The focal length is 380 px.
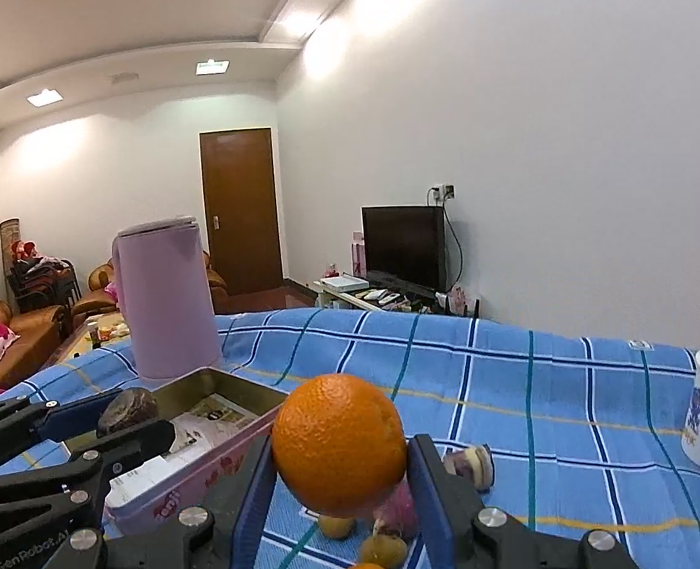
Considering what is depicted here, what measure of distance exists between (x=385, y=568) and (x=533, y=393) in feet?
0.924

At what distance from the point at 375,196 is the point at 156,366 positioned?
2.302 metres

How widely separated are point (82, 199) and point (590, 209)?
4.667 metres

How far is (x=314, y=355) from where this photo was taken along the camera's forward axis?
500 millimetres

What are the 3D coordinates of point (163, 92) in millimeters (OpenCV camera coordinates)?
(-2206, -2440, 3815)

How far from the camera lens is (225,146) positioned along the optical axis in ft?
13.972

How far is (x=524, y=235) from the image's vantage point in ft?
5.045

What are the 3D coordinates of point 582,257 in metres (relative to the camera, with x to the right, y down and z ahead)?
(0.902, -0.137, 1.280)

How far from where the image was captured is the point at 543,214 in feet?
4.689

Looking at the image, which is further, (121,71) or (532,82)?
(121,71)

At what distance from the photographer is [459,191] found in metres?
1.872

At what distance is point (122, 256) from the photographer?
464 millimetres

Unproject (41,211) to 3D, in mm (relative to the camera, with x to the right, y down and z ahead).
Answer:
(-3559, -1038, 3301)

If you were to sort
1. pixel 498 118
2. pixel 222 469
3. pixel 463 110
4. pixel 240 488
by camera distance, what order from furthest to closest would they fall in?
1. pixel 463 110
2. pixel 498 118
3. pixel 222 469
4. pixel 240 488

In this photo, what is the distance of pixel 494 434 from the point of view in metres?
0.329

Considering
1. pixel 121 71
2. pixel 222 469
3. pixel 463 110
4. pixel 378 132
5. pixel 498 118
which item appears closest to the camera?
pixel 222 469

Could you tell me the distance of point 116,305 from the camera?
2930 millimetres

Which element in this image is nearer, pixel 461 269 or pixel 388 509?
pixel 388 509

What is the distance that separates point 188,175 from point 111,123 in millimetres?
1240

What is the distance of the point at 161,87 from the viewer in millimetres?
3794

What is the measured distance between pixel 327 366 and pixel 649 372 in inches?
16.15

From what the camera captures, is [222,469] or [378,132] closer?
[222,469]

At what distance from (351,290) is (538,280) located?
122.8 centimetres
